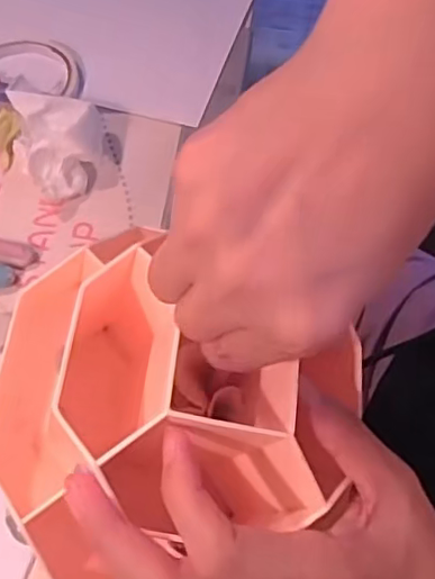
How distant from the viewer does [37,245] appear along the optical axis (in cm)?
40.6

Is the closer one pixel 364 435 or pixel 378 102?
pixel 378 102

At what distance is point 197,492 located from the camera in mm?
221

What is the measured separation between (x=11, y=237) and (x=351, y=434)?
0.838 ft

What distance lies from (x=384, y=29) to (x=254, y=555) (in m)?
0.165

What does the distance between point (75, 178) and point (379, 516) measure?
26.8 centimetres

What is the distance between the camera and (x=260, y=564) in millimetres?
220

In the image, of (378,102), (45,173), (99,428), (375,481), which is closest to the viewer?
(378,102)

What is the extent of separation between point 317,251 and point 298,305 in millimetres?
15

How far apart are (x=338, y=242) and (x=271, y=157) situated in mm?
29

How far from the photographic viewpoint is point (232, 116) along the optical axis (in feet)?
0.582

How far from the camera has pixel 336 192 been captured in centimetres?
16.8

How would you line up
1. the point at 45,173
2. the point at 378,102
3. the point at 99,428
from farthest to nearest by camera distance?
the point at 45,173 > the point at 99,428 > the point at 378,102

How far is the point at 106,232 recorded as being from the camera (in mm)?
411

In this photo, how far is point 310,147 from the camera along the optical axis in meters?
0.169

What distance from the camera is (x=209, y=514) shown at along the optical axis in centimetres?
21.8

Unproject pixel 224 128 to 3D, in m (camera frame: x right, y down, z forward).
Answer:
(0.002, -0.045, 0.176)

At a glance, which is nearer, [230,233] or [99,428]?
[230,233]

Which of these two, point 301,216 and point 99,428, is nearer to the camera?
point 301,216

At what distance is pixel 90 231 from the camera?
16.15 inches

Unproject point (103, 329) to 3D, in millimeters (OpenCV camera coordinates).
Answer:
(-62, 21, 351)

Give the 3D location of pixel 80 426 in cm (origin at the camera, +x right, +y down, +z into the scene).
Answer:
(-7.0, 6.8, 33.2)
